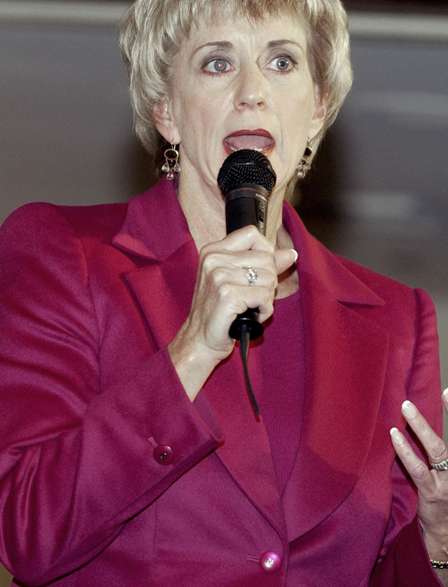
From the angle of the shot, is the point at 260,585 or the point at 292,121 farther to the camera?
the point at 292,121

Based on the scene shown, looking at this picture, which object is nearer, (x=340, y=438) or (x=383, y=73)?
(x=340, y=438)

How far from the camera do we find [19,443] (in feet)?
9.95

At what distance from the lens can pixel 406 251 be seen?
631 cm

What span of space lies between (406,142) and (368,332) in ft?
8.50

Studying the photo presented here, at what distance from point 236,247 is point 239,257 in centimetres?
2

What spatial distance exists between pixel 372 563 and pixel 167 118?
1071mm

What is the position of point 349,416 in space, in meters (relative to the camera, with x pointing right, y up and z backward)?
(0.22, -0.22, -3.52)

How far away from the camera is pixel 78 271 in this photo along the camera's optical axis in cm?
343

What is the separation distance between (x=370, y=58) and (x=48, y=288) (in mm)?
3135

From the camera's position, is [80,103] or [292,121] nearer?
[292,121]

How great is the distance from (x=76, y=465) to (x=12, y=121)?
136 inches

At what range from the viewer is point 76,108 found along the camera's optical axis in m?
6.27

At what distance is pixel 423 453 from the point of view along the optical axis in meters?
3.97

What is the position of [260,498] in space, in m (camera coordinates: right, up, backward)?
(0.06, -0.33, -3.16)

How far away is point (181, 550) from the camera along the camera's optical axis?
10.2 ft

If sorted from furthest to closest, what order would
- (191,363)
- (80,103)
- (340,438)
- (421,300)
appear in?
(80,103) > (421,300) > (340,438) > (191,363)

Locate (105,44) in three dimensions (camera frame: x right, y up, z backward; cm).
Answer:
(-38, 79, -629)

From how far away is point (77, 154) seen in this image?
627cm

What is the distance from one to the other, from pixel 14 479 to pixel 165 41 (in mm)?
1247

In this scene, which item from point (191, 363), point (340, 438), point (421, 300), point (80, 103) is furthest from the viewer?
point (80, 103)

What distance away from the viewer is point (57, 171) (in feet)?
20.5

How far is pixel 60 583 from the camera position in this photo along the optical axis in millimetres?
3195
